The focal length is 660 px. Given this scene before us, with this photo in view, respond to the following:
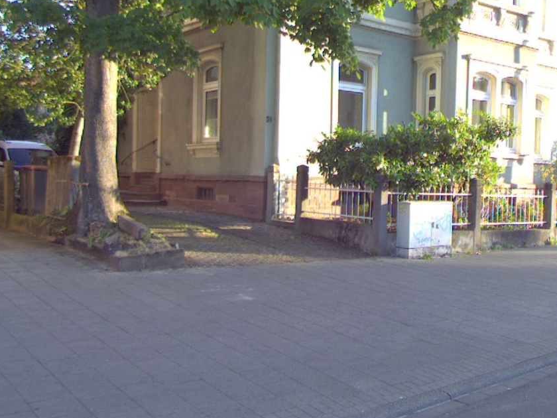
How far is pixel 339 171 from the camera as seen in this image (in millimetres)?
12460

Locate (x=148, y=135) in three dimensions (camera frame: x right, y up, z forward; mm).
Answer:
(-3946, 2170, 20354)

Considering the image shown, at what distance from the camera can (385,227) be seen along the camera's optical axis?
1142 cm

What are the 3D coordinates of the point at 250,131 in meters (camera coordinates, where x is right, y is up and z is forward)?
(-0.62, 1.69, 14.90)

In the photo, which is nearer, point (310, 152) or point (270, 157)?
point (310, 152)

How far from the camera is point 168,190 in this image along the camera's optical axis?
18301 mm

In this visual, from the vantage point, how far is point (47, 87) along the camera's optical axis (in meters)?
13.5

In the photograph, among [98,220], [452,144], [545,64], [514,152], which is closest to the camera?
[98,220]

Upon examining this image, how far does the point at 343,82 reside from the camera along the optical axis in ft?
51.6

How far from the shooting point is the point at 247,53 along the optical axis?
1500cm

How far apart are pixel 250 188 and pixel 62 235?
4915 mm

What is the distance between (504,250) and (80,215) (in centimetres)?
784

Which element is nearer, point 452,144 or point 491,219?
point 452,144

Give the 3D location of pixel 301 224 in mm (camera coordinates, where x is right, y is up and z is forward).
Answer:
(466, -298, 13272)

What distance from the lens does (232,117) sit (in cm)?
1558

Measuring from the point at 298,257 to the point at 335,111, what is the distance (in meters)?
5.62

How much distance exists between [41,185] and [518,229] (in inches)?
389

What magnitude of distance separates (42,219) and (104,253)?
333cm

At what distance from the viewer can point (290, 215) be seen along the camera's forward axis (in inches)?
571

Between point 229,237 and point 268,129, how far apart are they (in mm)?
3121

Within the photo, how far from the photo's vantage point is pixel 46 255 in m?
9.62

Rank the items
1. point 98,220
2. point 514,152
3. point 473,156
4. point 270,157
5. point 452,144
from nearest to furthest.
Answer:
point 98,220
point 452,144
point 473,156
point 270,157
point 514,152
